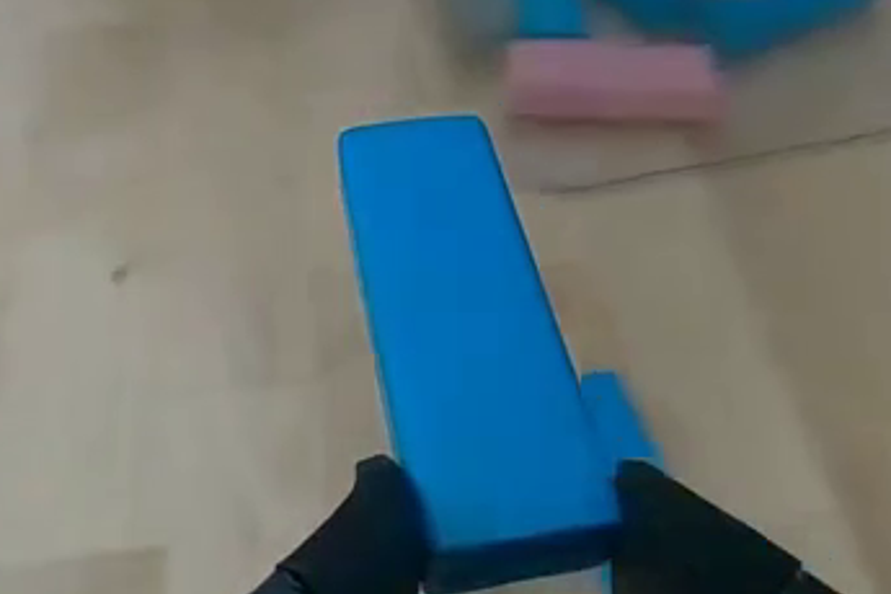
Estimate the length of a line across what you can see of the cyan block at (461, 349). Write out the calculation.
Physical span ≈ 2.4 cm
Edges: (379, 369), (555, 328)
Apparent span = √((555 − 379)² + (369 − 328)²) = 181 px
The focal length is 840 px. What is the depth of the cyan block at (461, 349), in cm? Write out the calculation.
Depth = focal length × physical span ÷ apparent span = 840 × 2.4 ÷ 181 = 11.1 cm
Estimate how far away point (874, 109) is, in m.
0.32
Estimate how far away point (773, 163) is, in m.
0.31
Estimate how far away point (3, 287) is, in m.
0.26
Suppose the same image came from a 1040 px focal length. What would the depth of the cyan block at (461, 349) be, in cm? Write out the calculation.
Depth = focal length × physical span ÷ apparent span = 1040 × 2.4 ÷ 181 = 13.8 cm
